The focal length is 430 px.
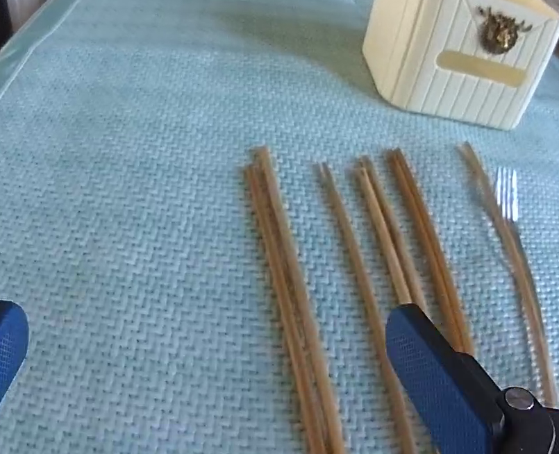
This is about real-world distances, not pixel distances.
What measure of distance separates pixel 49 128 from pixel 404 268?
267 millimetres

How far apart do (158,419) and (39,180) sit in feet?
0.57

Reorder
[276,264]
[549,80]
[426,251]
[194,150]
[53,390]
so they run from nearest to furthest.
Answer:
1. [53,390]
2. [276,264]
3. [426,251]
4. [194,150]
5. [549,80]

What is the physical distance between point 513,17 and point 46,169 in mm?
384

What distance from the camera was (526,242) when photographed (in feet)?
0.95

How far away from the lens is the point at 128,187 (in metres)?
0.26

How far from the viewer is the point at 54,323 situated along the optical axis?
19.2 centimetres

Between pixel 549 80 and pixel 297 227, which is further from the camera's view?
pixel 549 80

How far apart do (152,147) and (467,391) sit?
258mm

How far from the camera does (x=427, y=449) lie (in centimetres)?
18.3

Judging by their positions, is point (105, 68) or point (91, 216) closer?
point (91, 216)

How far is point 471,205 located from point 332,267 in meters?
0.13

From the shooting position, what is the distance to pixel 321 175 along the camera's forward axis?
29.4cm

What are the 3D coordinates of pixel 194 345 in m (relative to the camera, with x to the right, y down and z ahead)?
(-0.040, 0.058, 0.202)

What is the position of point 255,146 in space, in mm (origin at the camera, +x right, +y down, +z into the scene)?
(-17, -57, 303)

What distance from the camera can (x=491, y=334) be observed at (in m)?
0.23

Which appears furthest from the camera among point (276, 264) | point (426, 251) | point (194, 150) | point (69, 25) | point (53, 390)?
point (69, 25)

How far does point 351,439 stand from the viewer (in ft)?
0.60

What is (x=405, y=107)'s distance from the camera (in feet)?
1.20

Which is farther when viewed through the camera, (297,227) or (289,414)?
(297,227)

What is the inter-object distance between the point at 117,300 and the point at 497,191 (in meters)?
0.29

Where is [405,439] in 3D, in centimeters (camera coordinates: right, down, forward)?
(6.4, 10.2, 18.3)

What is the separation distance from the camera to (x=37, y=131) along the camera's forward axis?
27.9cm
